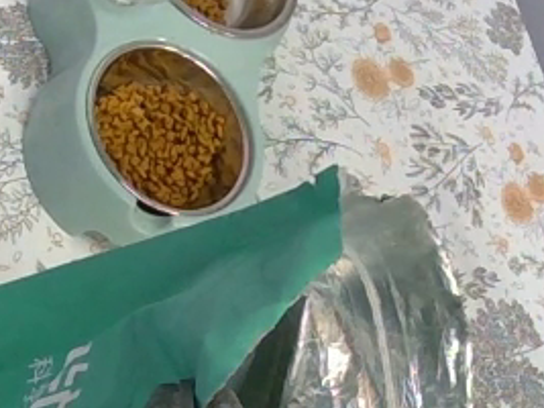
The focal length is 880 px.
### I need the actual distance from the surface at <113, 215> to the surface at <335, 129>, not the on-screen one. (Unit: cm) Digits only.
25.0

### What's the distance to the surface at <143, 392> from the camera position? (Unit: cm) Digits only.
14.7

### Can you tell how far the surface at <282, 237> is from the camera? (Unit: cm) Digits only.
16.4

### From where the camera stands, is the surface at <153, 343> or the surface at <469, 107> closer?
surface at <153, 343>

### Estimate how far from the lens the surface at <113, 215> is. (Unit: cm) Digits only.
53.2

